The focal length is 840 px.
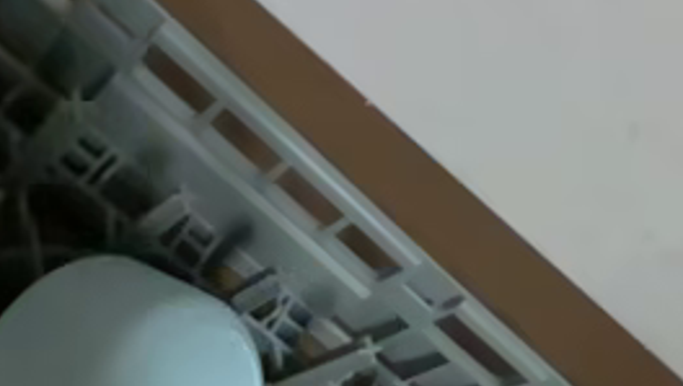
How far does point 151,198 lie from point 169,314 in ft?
0.418

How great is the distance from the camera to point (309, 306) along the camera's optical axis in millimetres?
464

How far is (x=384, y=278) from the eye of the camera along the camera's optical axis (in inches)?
17.09

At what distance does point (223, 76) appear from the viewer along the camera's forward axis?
39.3cm

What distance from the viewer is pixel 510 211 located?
60.5 cm

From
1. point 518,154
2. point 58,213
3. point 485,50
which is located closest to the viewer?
point 58,213

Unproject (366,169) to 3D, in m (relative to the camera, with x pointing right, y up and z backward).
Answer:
(0.018, 0.015, -0.553)

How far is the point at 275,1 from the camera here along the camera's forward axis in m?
0.552

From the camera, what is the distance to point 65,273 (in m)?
0.325

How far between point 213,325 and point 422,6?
0.261 m

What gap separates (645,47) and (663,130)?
6.2 cm

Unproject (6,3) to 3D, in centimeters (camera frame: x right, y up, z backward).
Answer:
(-14.9, 8.5, -41.6)

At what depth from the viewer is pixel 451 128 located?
57.0cm

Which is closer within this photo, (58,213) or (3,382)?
(3,382)

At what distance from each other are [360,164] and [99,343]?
0.270 m

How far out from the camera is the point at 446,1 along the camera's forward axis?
19.78 inches

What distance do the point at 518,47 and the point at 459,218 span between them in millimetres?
136

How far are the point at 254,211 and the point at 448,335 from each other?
122 millimetres

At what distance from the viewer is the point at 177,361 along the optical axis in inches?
12.69

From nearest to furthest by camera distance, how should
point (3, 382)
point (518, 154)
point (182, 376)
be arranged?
point (3, 382)
point (182, 376)
point (518, 154)

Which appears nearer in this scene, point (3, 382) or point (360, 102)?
point (3, 382)

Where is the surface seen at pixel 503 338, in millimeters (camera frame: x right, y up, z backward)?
(86, -77, -435)

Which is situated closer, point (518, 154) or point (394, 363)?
point (394, 363)
